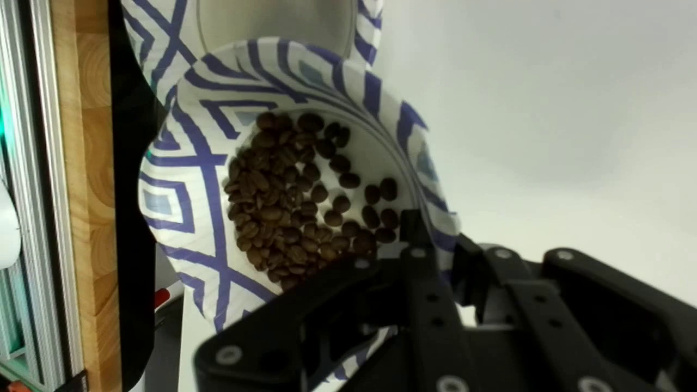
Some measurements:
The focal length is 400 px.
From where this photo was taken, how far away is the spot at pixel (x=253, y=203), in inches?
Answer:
8.4 inches
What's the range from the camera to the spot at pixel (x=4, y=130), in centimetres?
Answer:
33.3 centimetres
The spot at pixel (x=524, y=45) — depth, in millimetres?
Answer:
184 millimetres
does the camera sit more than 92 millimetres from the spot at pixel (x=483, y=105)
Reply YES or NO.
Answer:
YES
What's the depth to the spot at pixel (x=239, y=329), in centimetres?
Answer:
9.2 centimetres
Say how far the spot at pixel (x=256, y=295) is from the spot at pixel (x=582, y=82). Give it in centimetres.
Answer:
19.4 centimetres
